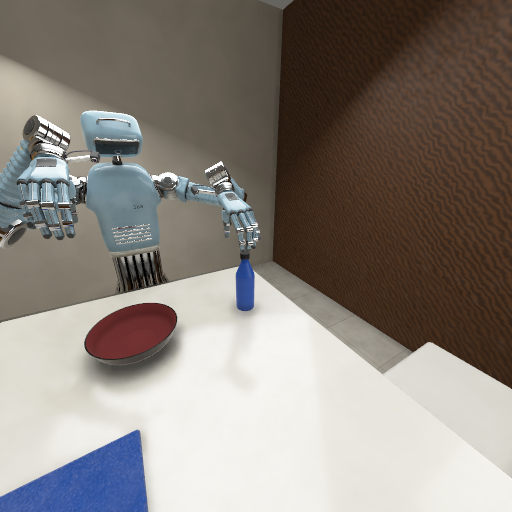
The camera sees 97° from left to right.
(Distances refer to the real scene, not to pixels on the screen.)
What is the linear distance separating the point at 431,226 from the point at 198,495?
63.99 inches

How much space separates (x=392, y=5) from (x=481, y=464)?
209.4 cm

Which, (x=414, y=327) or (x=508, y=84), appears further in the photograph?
(x=414, y=327)

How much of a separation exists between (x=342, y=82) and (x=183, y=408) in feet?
7.106

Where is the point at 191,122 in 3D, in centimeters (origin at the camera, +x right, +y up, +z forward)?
(-56.7, 117.4, 199.8)

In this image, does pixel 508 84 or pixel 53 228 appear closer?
pixel 53 228

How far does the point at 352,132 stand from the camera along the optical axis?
1694mm

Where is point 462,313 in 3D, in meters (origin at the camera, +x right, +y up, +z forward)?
(1.197, -0.333, 1.317)

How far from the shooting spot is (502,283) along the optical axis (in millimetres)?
1148

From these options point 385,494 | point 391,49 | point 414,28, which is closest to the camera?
point 385,494

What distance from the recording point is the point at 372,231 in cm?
170.6

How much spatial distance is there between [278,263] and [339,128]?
1.617 m

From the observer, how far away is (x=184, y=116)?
195.6cm

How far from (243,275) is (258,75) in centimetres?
223.5

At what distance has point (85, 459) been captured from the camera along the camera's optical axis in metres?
0.410

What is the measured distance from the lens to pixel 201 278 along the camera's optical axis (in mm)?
1058

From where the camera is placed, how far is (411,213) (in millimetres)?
1450

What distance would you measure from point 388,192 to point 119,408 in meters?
1.773

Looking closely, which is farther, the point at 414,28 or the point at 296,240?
the point at 296,240

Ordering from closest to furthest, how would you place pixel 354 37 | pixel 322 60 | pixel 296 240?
pixel 354 37
pixel 322 60
pixel 296 240

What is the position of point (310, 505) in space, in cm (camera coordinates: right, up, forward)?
(8.8, -40.4, 36.8)

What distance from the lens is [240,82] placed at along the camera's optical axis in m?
2.085

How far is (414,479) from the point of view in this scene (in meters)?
0.400
